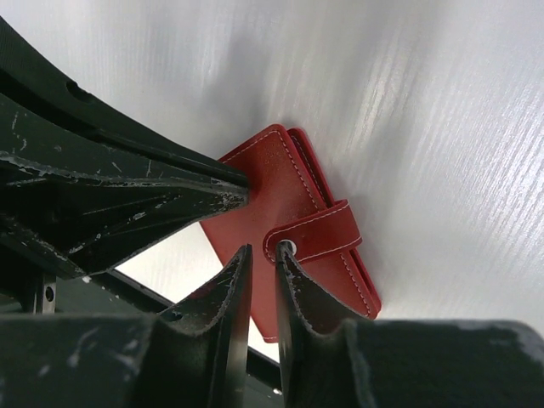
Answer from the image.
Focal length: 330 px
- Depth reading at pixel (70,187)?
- 11.6 centimeters
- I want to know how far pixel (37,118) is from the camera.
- 9.3 centimeters
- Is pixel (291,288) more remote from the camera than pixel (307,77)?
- No
